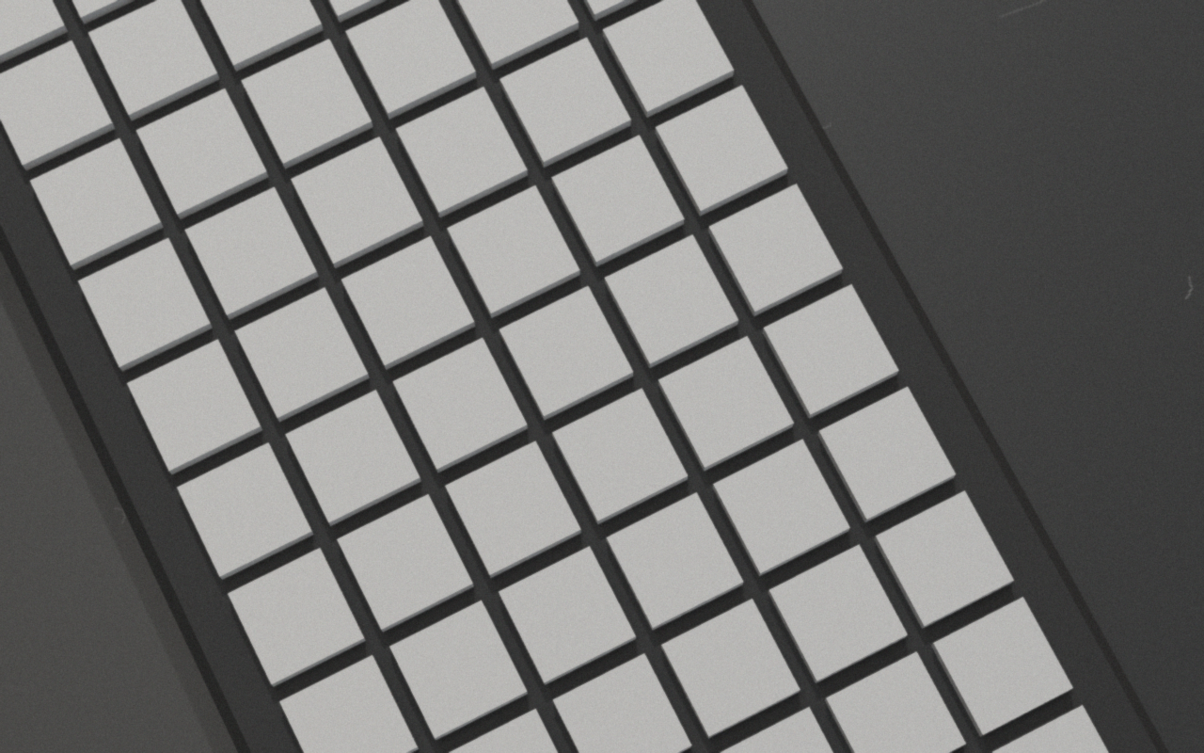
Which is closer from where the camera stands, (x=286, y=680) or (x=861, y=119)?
(x=286, y=680)

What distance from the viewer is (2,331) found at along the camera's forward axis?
44.4 centimetres

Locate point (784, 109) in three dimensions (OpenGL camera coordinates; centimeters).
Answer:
(3.0, 4.4, -43.9)

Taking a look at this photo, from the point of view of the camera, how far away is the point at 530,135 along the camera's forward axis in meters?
0.435

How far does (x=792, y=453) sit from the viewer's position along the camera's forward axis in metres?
0.422

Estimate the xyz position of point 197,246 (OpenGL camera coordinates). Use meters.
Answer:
(-0.066, 0.021, -0.430)

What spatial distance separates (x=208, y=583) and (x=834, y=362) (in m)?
0.106

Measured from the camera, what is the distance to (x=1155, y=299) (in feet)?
1.462

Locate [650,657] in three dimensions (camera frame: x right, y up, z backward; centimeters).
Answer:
(0.8, -4.4, -41.8)

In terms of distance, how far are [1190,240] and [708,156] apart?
0.084m

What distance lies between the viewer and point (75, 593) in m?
0.434

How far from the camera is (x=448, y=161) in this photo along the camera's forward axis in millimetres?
434

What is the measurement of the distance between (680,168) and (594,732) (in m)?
0.093

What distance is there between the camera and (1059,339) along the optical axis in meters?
0.444

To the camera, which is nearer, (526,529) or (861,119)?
(526,529)

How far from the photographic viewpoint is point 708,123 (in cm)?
43.5

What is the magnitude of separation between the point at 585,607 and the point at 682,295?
2.09 inches

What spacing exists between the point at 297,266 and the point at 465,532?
0.051 metres

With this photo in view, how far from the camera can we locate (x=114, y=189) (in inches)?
17.02

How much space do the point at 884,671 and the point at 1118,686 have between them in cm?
3.7
